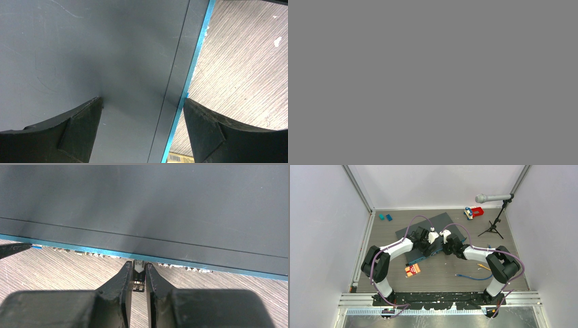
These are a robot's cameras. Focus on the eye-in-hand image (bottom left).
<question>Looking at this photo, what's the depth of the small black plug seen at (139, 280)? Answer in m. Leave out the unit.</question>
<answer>0.143</answer>
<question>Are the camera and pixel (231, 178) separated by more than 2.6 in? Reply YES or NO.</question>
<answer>YES.</answer>
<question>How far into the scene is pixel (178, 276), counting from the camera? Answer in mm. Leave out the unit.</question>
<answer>177</answer>
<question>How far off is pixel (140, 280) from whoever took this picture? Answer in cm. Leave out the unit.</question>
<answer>14.3</answer>
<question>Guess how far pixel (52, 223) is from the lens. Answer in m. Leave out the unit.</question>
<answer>0.135</answer>
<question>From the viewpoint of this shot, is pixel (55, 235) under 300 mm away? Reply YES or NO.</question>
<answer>YES.</answer>
